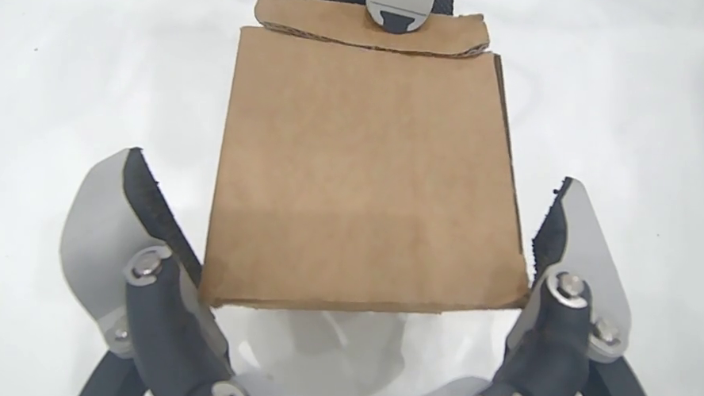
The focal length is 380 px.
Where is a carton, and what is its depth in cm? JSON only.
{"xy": [361, 195], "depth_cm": 9.7}
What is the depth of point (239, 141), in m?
0.10
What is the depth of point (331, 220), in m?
0.09
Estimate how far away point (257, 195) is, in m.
0.10
